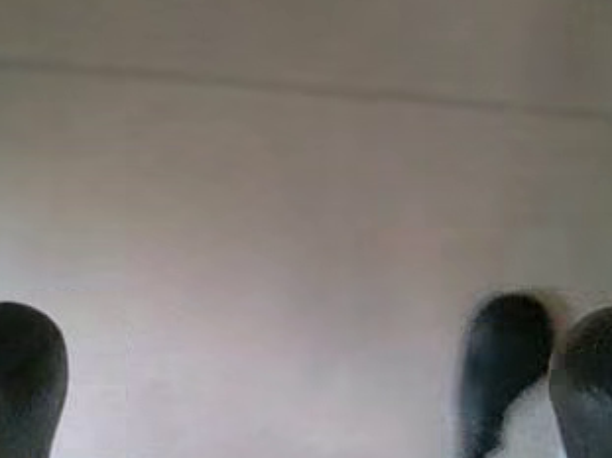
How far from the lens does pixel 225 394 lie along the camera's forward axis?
639mm

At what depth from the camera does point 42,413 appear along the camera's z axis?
9.1cm

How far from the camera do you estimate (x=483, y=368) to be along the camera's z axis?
2.022 ft

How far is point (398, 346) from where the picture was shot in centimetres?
63.6

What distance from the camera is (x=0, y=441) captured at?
7.4 centimetres

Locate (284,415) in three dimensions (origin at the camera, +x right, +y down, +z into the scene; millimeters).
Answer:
(-18, 151, 638)

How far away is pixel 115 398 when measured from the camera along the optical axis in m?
0.64

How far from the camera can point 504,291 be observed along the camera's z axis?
0.63 metres

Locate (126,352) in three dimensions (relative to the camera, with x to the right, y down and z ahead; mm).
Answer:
(-146, 100, 641)

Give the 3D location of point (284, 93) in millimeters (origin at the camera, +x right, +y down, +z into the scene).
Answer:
(-17, -103, 634)

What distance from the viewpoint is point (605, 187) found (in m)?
0.63

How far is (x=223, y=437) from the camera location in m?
0.64
